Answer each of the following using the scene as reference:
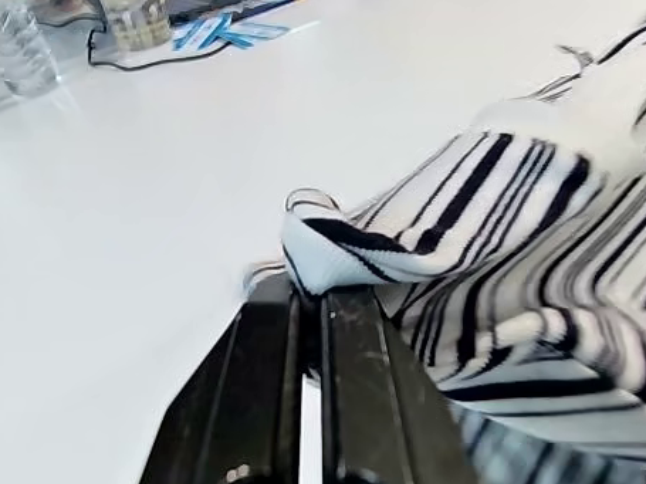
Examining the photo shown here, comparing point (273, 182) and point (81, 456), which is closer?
point (81, 456)

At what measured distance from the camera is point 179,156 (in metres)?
0.373

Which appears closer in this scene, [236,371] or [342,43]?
[236,371]

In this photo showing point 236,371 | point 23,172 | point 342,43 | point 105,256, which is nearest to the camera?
point 236,371

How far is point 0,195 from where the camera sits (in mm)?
363

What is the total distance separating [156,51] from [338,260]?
0.632 meters

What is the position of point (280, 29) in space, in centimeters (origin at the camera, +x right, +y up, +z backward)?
(-5.9, 29.7, -61.7)

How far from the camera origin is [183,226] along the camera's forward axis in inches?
11.72

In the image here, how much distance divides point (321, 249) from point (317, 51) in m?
0.507

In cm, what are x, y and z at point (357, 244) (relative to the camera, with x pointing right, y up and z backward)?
(0.6, -0.1, -7.8)

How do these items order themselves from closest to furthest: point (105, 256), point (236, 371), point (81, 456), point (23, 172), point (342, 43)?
point (236, 371), point (81, 456), point (105, 256), point (23, 172), point (342, 43)

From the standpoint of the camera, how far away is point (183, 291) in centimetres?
25.0

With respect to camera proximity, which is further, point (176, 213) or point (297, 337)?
point (176, 213)

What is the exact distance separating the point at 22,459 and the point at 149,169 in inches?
9.39

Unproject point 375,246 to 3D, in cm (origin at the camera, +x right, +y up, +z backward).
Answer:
(1.0, -0.1, -7.9)

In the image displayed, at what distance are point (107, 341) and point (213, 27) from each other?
0.563 m

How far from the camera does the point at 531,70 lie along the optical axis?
0.416m

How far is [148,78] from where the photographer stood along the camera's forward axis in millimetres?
534

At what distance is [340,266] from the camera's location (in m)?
0.078

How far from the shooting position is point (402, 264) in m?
0.080

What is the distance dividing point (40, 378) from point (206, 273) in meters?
0.098

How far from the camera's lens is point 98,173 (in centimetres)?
36.9

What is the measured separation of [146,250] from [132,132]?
0.634 ft
